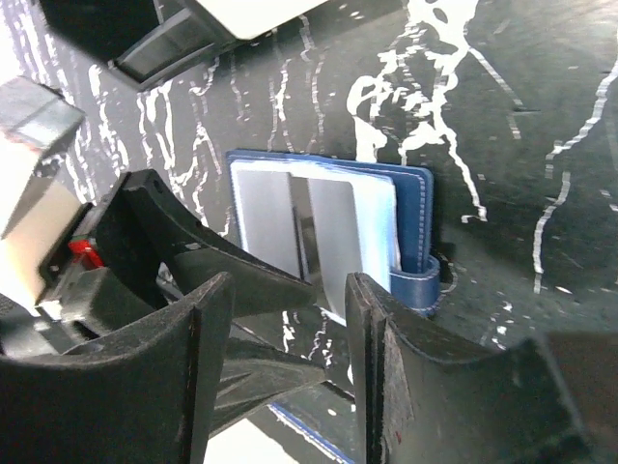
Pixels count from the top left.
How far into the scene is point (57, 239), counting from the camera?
approx. 153 millimeters
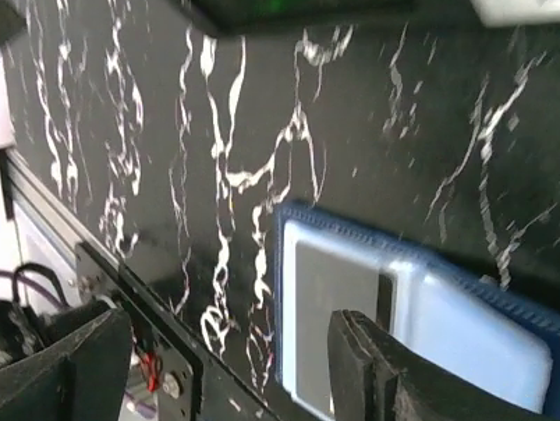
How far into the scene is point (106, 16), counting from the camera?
approx. 359 millimeters
